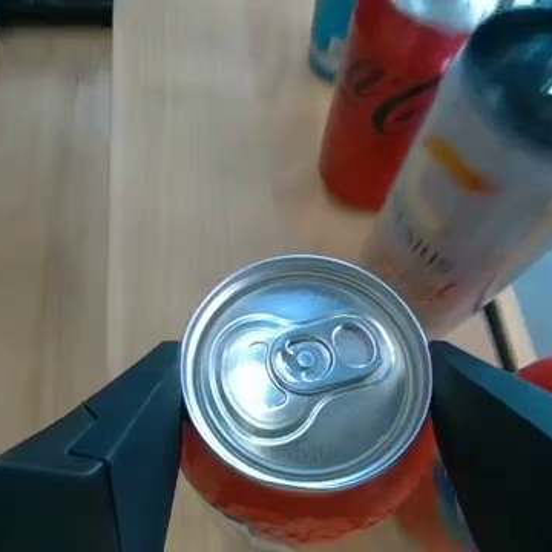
In this shot, the vertical image direction of the pale can located at x=505, y=154 with respect to the orange can located at x=308, y=402 is up.
Left/right direction to push the pale can located at x=505, y=154 to the orange can located at x=308, y=402: left.
